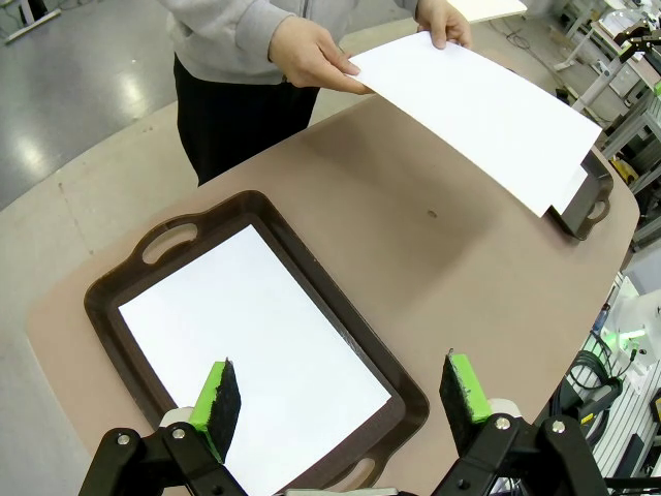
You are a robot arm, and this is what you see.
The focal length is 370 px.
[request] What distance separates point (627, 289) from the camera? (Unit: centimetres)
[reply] 77.8 cm
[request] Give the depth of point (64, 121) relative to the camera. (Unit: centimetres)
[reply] 149.7 cm
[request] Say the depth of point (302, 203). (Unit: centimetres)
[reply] 54.0 cm
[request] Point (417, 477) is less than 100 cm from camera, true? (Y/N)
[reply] Y
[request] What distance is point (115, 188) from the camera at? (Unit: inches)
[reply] 55.5 in
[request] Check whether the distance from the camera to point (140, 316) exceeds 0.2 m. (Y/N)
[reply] Y
